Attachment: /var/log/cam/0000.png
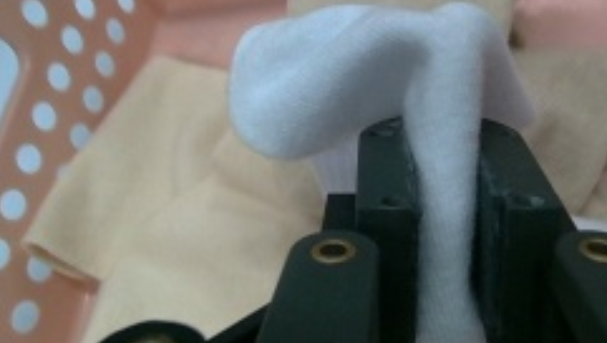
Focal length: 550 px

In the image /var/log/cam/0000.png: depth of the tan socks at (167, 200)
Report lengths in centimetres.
18.3 cm
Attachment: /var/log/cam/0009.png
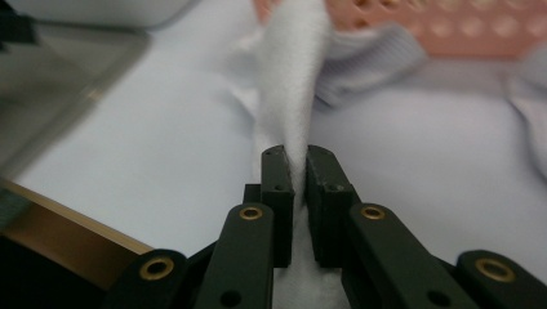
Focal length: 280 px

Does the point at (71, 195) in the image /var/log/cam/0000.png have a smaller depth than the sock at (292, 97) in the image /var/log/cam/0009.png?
No
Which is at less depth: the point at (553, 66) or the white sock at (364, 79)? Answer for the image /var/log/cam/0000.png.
The white sock at (364, 79)
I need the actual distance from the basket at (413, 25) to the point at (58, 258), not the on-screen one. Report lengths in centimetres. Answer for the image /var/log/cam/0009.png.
24.2 cm
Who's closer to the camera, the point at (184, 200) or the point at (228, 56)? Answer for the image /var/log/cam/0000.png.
The point at (184, 200)
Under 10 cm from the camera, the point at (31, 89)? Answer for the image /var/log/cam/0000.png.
No
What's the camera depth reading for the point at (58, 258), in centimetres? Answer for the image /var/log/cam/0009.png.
15.3 cm
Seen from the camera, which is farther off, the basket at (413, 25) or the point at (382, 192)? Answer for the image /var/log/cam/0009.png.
The basket at (413, 25)
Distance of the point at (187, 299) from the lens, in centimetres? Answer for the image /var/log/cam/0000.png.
16.4 cm
